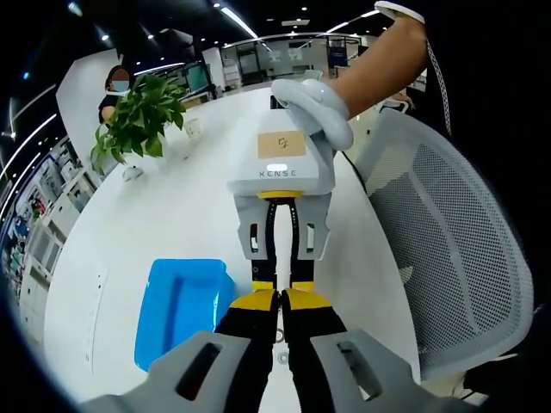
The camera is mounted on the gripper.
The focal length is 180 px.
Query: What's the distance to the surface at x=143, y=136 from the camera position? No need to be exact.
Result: I'd say 42 centimeters.
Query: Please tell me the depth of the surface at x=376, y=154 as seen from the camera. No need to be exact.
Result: It's roughly 33 centimeters from the lens.
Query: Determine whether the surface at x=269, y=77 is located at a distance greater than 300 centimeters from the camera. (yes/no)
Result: Yes.
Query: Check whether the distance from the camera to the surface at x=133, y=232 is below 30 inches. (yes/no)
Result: Yes.
